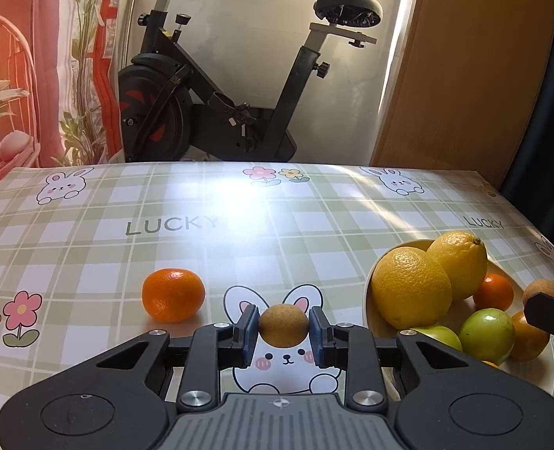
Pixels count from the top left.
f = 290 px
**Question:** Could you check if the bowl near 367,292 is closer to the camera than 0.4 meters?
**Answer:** Yep

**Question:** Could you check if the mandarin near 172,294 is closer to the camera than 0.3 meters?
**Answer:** Yep

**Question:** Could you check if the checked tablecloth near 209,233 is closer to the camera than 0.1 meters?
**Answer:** Nope

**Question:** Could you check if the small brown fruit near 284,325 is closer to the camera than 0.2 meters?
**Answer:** Yep

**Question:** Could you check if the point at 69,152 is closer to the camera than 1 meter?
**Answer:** Yep

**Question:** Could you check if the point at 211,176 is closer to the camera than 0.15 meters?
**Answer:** Nope

